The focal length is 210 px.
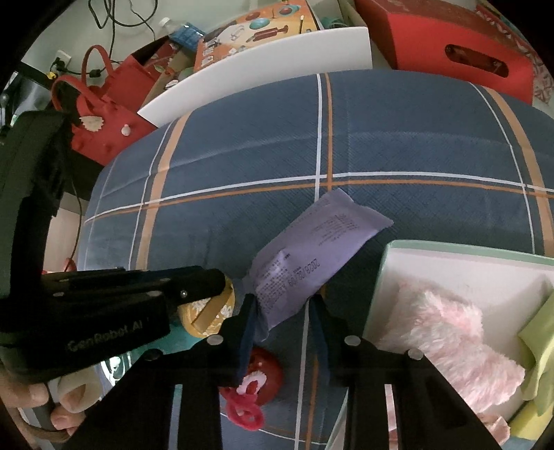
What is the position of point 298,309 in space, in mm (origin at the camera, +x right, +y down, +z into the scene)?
(10, 38, 119)

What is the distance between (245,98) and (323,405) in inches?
12.82

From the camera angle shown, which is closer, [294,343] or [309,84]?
[294,343]

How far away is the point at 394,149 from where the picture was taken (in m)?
0.140

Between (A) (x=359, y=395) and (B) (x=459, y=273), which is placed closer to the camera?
(A) (x=359, y=395)

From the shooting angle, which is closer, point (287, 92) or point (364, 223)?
point (364, 223)

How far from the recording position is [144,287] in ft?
0.292

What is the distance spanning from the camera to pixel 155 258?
21.4 cm

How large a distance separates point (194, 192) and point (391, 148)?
193 millimetres

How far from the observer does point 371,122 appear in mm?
152

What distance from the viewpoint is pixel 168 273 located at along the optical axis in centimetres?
12.7

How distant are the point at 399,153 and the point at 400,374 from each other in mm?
153

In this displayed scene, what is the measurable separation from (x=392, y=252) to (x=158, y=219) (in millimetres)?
240

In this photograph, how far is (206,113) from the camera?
238 mm

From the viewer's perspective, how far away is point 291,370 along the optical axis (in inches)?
5.45

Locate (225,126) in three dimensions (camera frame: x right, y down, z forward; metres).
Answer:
(-0.065, -0.137, 0.214)

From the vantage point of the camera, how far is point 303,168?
0.166 metres

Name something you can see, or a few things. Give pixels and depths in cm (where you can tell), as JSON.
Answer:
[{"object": "pouch", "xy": [311, 256], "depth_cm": 11.2}, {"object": "tray", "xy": [391, 273]}, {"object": "round toy", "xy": [262, 373], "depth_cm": 12.2}, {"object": "handled bag", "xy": [100, 114]}, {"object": "box", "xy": [446, 45]}, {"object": "flat board", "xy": [270, 58]}]
